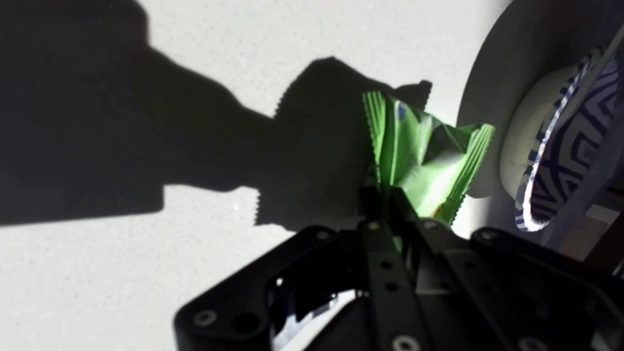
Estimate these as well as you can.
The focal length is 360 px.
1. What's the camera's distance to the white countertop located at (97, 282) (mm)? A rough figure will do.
Roughly 116 mm.
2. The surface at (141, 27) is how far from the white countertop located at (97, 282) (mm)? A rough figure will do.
Roughly 81 mm.
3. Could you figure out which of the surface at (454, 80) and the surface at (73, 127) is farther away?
The surface at (454, 80).
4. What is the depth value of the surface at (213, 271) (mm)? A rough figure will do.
Roughly 145 mm.
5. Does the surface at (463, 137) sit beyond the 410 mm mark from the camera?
No.
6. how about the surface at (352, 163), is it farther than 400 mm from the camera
No.
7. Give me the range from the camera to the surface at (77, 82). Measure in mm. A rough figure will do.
Roughly 94 mm.
